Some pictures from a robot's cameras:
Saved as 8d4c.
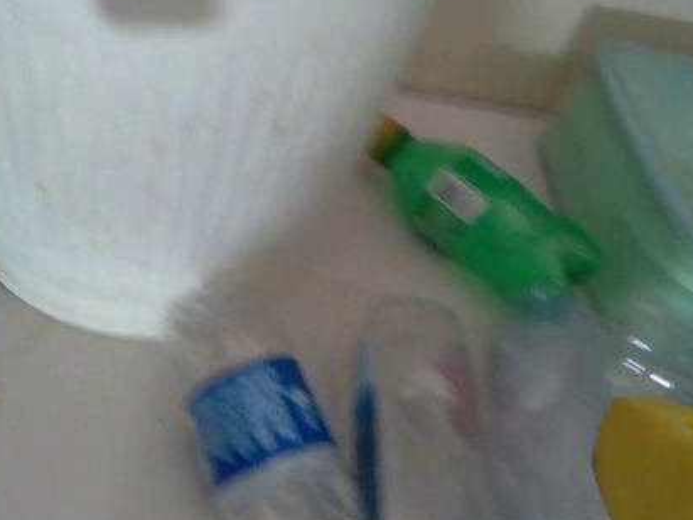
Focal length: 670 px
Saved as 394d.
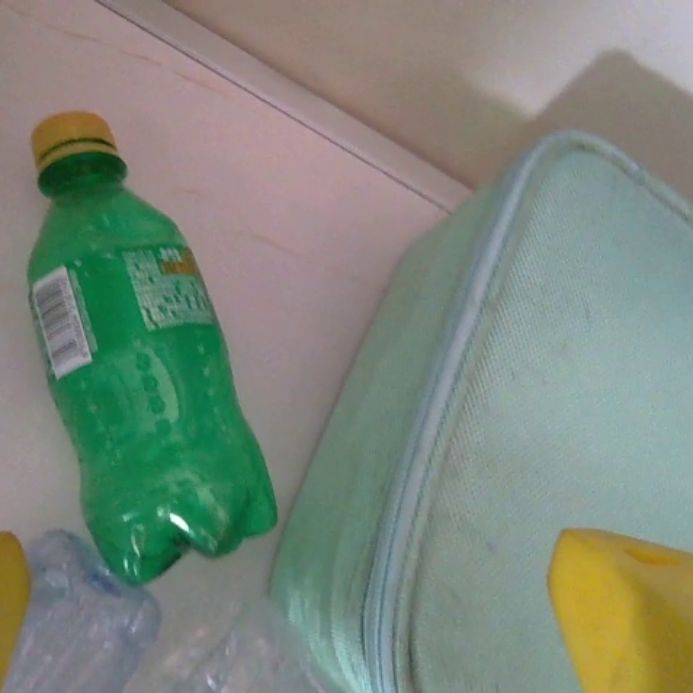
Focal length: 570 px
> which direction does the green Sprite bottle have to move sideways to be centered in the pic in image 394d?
Right
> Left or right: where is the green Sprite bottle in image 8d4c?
Right
